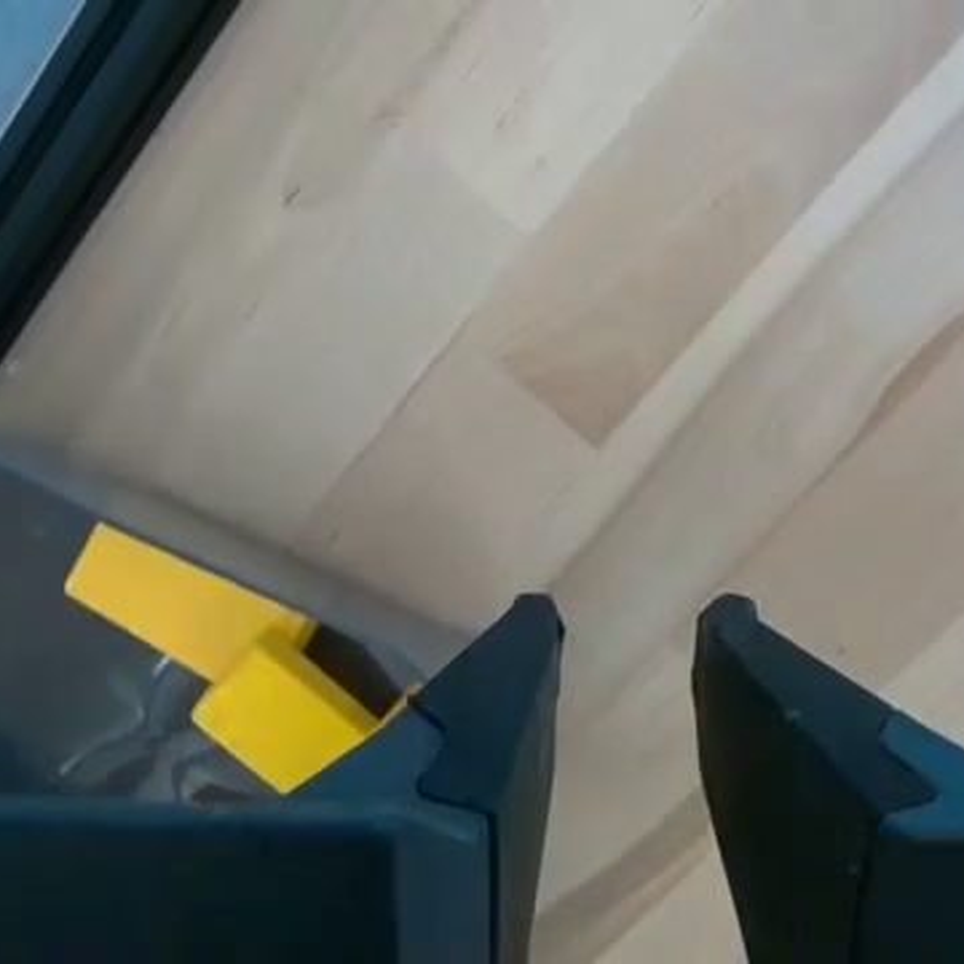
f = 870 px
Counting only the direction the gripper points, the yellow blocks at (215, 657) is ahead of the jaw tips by 0.095 m.
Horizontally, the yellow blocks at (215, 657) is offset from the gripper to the left.
